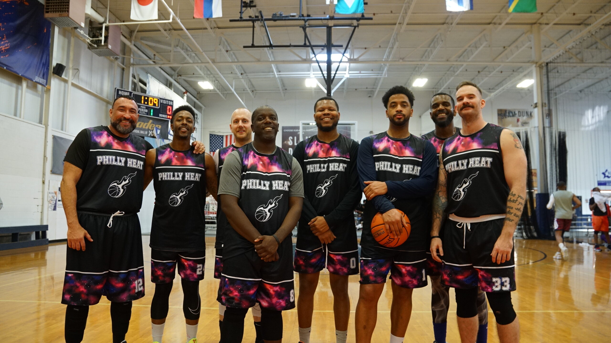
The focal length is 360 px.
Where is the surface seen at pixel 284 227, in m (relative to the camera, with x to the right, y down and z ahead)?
(-0.12, 0.32, 2.08)

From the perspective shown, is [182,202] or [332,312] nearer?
[182,202]

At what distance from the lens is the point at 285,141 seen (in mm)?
15867

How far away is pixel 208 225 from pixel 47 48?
6.93 metres

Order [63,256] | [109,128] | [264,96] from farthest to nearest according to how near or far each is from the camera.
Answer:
[264,96], [63,256], [109,128]

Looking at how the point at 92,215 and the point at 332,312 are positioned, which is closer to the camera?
the point at 92,215

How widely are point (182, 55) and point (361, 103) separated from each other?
849 cm

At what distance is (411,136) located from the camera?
253cm

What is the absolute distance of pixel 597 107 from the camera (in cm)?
1631

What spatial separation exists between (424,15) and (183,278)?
36.6ft

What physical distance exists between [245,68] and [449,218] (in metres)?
14.4

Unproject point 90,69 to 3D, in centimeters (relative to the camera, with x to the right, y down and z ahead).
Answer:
(-644, -306, 1087)

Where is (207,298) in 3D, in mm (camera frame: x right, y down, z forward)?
(-1167, 1506, 4301)

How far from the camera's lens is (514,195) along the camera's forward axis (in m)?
2.05

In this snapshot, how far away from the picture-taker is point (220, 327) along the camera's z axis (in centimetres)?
237

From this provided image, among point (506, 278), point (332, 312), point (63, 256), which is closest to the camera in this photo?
point (506, 278)

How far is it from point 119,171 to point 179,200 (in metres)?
0.43

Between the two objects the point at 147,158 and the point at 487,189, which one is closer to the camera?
the point at 487,189

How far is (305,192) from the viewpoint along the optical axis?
2.62 m

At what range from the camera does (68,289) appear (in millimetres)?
2213

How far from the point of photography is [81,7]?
8.45 m

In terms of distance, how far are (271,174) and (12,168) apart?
8.80 m

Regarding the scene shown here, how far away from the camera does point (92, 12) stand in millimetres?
9172
